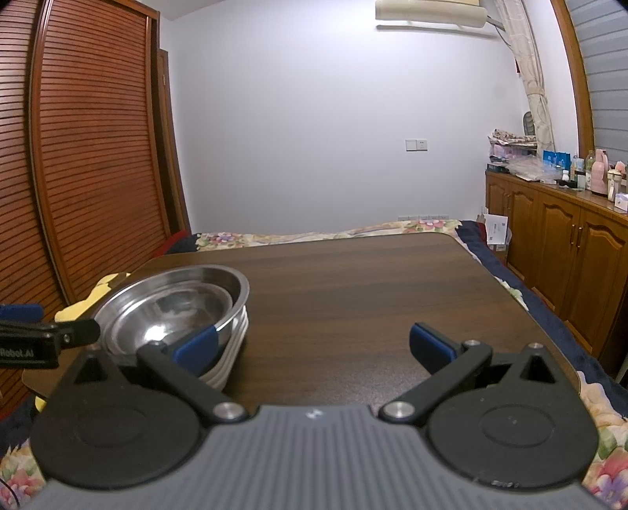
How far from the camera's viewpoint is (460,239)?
1241 mm

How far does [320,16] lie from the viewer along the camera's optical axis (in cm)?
171.0

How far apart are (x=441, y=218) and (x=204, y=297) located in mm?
2263

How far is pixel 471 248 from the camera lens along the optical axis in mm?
1153

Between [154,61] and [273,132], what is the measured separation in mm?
1165

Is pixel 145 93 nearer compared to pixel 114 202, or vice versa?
pixel 114 202

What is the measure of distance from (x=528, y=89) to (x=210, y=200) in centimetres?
274.1

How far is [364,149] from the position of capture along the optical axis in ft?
6.870

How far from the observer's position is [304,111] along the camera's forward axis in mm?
2034

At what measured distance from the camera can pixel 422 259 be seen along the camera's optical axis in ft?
1.513

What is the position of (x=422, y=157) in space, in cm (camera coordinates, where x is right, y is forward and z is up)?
(83.7, 205.6, 78.5)

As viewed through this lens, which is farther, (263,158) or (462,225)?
(263,158)

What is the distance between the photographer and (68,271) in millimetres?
728

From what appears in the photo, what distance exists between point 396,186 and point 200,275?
6.852ft

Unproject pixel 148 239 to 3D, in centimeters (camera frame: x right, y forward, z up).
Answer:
(-79.5, 121.6, 8.8)

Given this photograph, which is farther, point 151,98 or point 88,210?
point 151,98

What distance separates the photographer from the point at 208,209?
7.911ft
